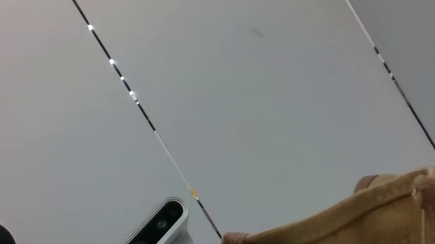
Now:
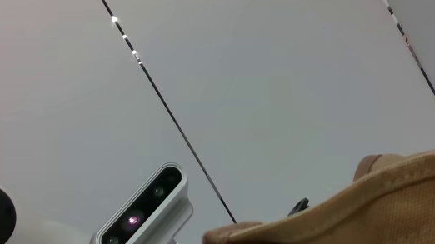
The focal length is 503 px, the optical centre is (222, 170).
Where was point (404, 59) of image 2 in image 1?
[391, 95]
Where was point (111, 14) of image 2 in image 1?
[109, 57]
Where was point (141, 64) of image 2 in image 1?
[138, 104]
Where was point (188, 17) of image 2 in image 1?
[183, 58]
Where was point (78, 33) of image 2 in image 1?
[77, 75]
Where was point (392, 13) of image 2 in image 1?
[378, 53]
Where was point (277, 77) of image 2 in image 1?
[270, 113]
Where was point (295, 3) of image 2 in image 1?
[285, 44]
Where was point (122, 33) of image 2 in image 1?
[120, 75]
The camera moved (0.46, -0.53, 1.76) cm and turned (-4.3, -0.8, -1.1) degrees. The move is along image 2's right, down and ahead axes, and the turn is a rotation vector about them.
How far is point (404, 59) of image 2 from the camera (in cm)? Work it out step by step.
Match in image 1: (391, 95)
Lens distortion: small
Without the rotation = (391, 95) rotated by (4.3, 0.8, 1.1) degrees = (403, 59)
Parallax in x = 403 - 404 = -1 px, too small to triangulate
Depth by eye: about 88.8 cm
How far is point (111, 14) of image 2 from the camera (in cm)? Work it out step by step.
Match in image 1: (109, 57)
Lens distortion: small
Without the rotation = (109, 57) rotated by (4.3, 0.8, 1.1) degrees = (117, 15)
Parallax in x = 117 - 111 = 6 px, too small to triangulate
Depth by eye: about 81.9 cm
